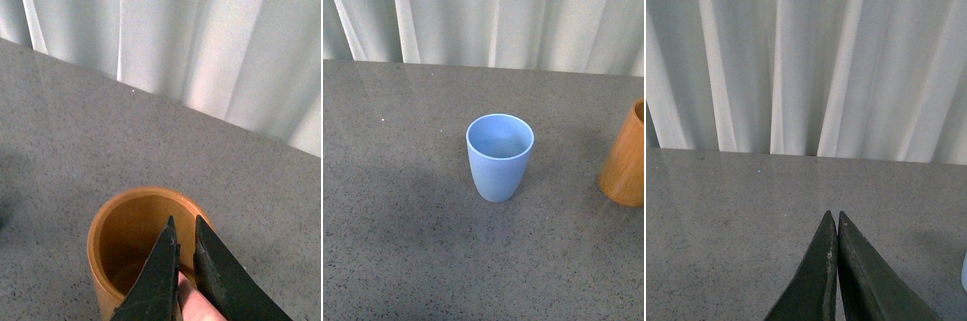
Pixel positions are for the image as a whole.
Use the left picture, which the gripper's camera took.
**Question:** How do the chopstick @ (194, 303) and the holder @ (116, 234) compare, which is closer to the camera?
**Answer:** The chopstick.

**Question:** Guess how far the spot at (320, 257) is from the lens.
**Answer:** 31.1 cm.

**Question:** Give me the range from the camera to the spot at (150, 116).
**Answer:** 45.2 cm.

**Question:** closer one? the spot at (148, 136) / the spot at (222, 212)
**Answer:** The spot at (222, 212).

**Question:** what is distance between the holder @ (116, 234) and the chopstick @ (194, 303)
**Answer:** 13.4 cm.

**Question:** The spot at (302, 147) — depth?
**Answer:** 44.5 cm.

**Question:** Please report the distance between the lens and the spot at (165, 125).
**Answer:** 44.0 cm.

**Question:** Tell me the distance from the viewpoint to the spot at (51, 28).
**Answer:** 49.9 cm.

